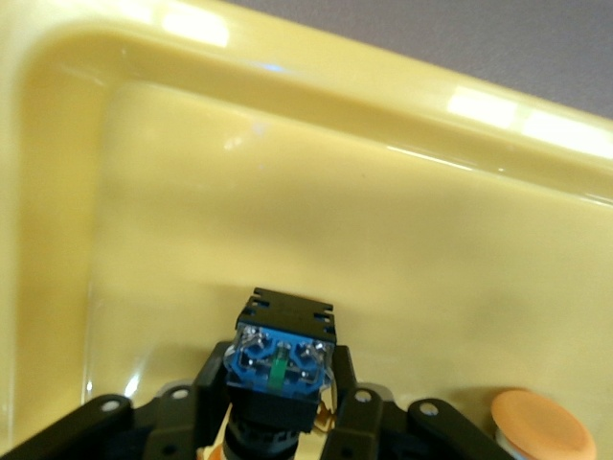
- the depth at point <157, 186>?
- Close to 5.3 inches.
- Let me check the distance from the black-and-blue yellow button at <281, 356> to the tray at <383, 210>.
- That's roughly 2.6 inches.
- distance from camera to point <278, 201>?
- 5.5 inches from the camera.
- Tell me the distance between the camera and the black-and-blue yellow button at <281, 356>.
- Roughly 5.1 inches.
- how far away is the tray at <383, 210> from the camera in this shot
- Depth: 5.7 inches.
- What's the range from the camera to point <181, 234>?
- That's 5.6 inches.
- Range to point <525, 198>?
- Roughly 5.9 inches.
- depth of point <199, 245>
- I'd say 5.6 inches.
